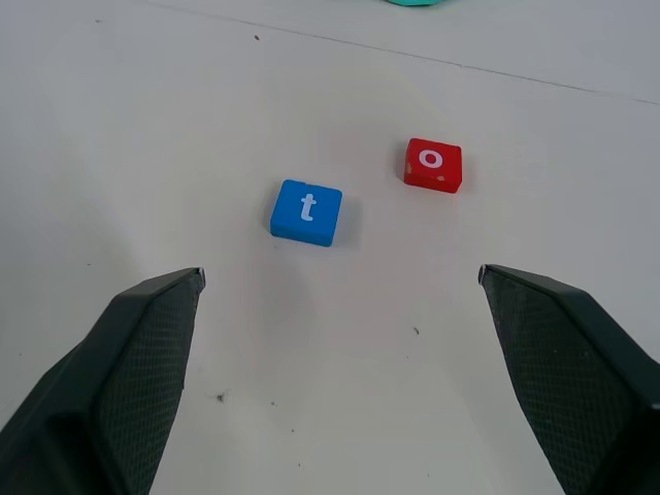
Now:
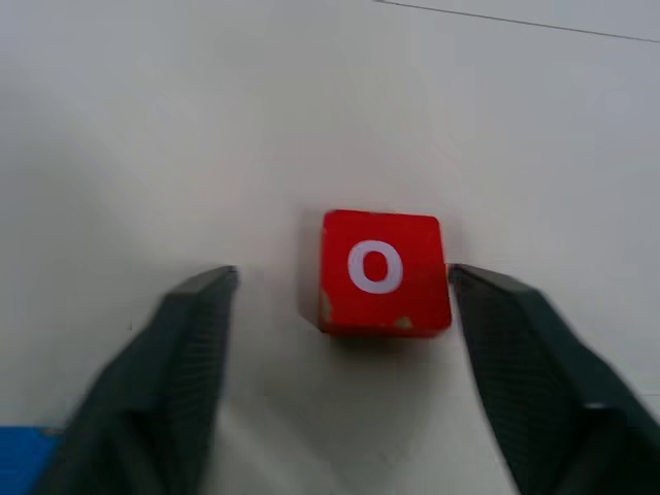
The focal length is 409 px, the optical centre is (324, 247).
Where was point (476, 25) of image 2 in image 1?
[497, 74]
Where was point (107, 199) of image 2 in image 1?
[309, 126]
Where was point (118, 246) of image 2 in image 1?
[314, 143]
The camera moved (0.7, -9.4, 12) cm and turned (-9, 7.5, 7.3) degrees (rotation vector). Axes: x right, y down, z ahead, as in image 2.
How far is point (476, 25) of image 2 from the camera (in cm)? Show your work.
Same point in image 1: (497, 74)
Lens distortion: small
Without the rotation = (497, 74) rotated by (9, -7.5, -7.3) degrees = (421, -17)
Disparity in x = 421 − 476 = -55 px
Pixels from centre = 421 − 324 = 97 px
Depth = (focal length × move right − pixels from centre × move ahead) / disparity = (409 × 0.7 − 97 × 12) / (-55) = (286.3 − 1164) / (-55) = -877.7 / (-55) = 16.0 cm
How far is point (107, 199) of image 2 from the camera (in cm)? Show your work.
Same point in image 1: (309, 126)
Lens distortion: small
Without the rotation = (309, 126) rotated by (9, -7.5, -7.3) degrees = (231, 56)
Disparity in y = 56 − 199 = -143 px
Pixels from centre = 56 − 247 = -191 px
Depth = (focal length × move down − pixels from centre × move ahead) / disparity = (409 × (-9.4) − (-191) × 12) / (-143) = (-3844.6 − (-2292)) / (-143) = -1552.6 / (-143) = 10.9 cm
